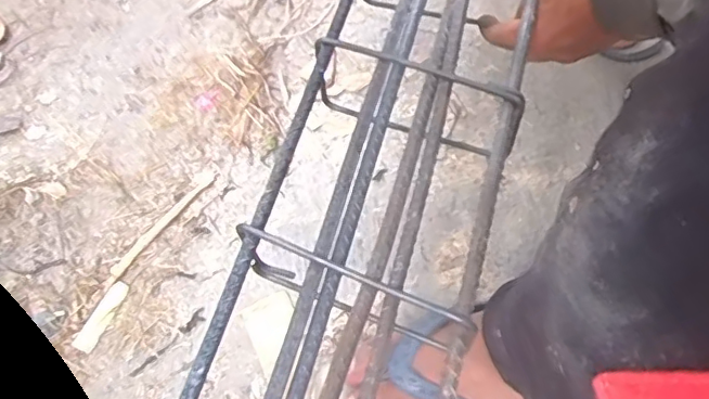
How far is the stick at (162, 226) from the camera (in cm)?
54.7
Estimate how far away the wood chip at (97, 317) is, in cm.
50.6
